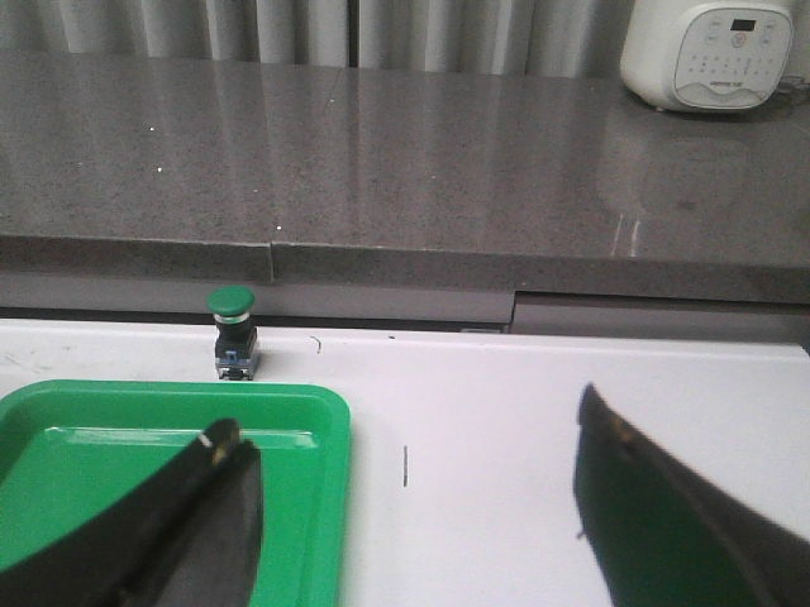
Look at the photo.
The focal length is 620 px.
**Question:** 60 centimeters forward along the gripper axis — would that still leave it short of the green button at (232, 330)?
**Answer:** No

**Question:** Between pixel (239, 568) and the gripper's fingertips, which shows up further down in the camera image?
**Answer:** In the camera image, pixel (239, 568) appears further down.

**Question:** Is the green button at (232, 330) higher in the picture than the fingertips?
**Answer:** Yes.

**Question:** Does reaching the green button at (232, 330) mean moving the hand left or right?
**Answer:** The answer is left.

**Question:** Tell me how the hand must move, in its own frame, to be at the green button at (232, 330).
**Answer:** It's 14.4 centimeters left, 14.0 centimeters down and 36.7 centimeters forward.

